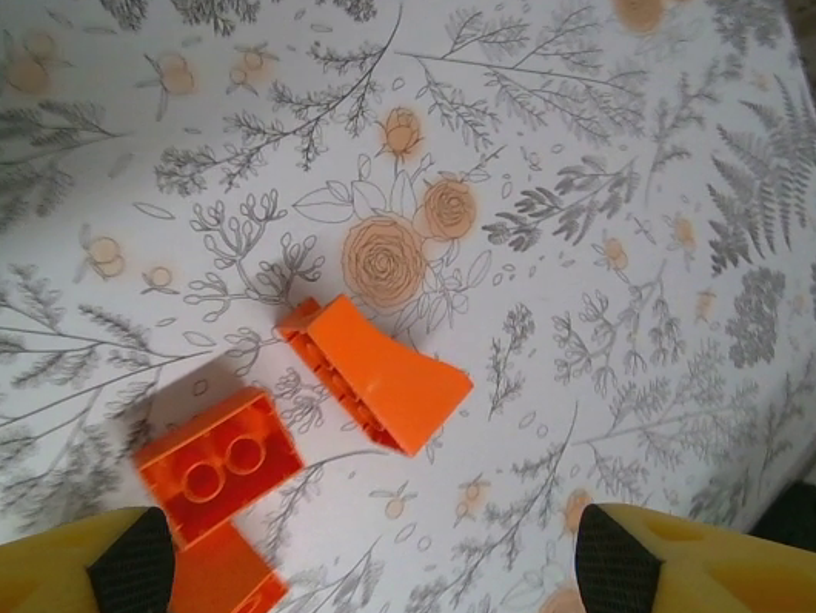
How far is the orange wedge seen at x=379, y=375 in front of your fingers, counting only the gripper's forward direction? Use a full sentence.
Measured along the approach axis, the fingertips are short of the orange wedge seen at x=379, y=375 by 11.2 cm.
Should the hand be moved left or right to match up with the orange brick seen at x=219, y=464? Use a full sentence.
Measured against the claw, the orange brick seen at x=219, y=464 lies left.
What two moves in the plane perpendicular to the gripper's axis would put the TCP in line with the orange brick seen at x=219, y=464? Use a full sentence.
To line the gripper up with the orange brick seen at x=219, y=464 in its own frame, it should move 4.9 cm left and 5.9 cm down.
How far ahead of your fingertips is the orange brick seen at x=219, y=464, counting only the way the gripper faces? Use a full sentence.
Moving straight along its axis, the tool tip reaches the level of the orange brick seen at x=219, y=464 after 8.6 cm.
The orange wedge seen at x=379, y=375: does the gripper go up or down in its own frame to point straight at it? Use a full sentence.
To aim directly at the orange wedge seen at x=379, y=375, the end effector must shift, in its own frame, down.
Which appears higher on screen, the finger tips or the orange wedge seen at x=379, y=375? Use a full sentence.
In the picture, the orange wedge seen at x=379, y=375 appears higher than the finger tips.
